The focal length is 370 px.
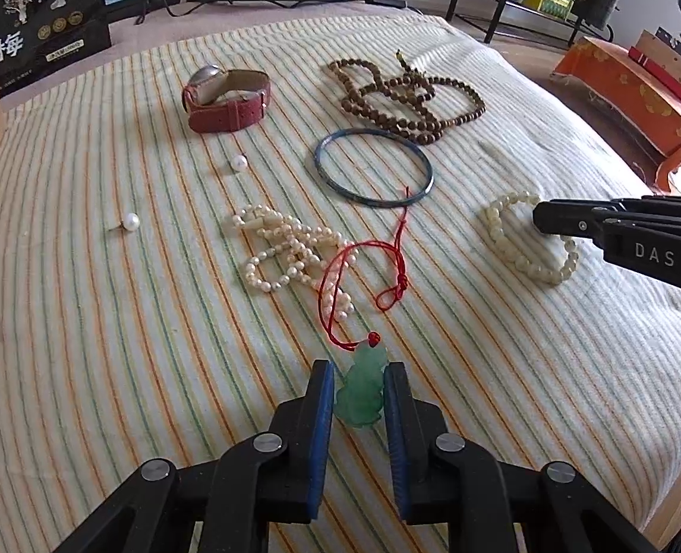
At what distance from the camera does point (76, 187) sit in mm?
168

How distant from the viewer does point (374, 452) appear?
120 millimetres

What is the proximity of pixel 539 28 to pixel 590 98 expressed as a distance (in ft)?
4.181

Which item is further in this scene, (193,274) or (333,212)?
(333,212)

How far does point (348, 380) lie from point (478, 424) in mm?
55

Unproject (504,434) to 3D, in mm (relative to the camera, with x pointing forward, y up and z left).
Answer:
(127, -64, -65)

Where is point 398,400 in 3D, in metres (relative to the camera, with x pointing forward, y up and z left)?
(0.095, -0.034, -0.016)

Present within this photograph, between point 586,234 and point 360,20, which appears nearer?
point 586,234

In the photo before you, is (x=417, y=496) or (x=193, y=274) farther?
(x=193, y=274)

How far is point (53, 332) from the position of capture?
0.122 meters

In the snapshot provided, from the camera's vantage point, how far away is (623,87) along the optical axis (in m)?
1.019

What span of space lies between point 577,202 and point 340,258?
0.137 metres

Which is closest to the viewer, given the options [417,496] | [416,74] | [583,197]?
[417,496]

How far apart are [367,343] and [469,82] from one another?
0.969ft

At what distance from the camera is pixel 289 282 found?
155 millimetres

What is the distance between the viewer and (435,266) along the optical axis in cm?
17.0

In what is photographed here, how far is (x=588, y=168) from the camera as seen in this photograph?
0.253 metres

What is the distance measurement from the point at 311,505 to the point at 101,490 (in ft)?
0.304

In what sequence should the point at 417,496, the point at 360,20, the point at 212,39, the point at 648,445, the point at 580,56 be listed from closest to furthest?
the point at 417,496
the point at 648,445
the point at 212,39
the point at 360,20
the point at 580,56

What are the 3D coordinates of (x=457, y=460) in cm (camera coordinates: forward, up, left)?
(6.9, -4.0, -2.5)

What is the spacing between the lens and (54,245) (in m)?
0.145

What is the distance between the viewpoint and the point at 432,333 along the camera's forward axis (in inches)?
5.90

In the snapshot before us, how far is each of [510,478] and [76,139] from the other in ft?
0.949
